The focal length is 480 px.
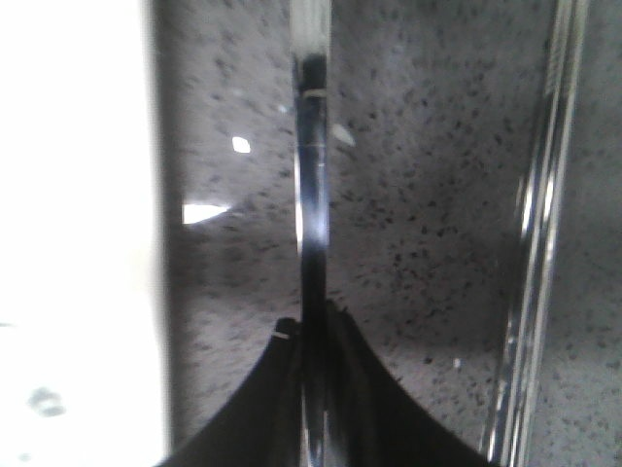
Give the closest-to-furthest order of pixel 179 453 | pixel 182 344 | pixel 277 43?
pixel 179 453
pixel 277 43
pixel 182 344

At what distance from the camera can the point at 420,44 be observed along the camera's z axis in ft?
0.412

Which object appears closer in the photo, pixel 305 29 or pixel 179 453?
pixel 179 453

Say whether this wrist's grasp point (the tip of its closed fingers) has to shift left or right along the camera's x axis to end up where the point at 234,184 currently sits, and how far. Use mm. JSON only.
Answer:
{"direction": "left", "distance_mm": 24}

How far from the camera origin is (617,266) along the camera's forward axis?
14.2cm

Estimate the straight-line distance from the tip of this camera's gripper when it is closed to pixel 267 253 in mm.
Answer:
36

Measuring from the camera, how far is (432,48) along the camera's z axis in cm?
12.6

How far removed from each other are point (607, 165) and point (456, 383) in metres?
0.078

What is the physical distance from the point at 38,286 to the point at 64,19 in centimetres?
7.4

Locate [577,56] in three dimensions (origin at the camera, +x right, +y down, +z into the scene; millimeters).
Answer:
(71, -43, 127)

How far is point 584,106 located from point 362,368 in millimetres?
96

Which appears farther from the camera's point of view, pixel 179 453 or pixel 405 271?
pixel 405 271

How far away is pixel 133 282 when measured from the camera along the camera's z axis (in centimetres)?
14.1

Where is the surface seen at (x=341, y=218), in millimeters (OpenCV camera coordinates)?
(10, -1, 137)

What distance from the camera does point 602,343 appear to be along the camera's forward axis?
0.486 feet

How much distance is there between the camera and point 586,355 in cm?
14.9

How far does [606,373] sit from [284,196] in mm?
115

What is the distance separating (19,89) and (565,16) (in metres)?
0.143

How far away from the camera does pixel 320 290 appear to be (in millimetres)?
105

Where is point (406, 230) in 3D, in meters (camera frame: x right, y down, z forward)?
(0.029, 0.002, 0.139)

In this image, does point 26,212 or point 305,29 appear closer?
point 305,29

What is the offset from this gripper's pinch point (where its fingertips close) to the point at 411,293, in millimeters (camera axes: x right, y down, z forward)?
(28, -11, 27)

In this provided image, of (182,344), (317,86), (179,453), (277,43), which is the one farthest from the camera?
(182,344)

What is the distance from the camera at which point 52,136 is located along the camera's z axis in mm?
130

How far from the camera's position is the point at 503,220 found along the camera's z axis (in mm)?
138

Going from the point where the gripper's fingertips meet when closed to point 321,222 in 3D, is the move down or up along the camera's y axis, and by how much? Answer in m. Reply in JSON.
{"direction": "up", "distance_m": 0.032}
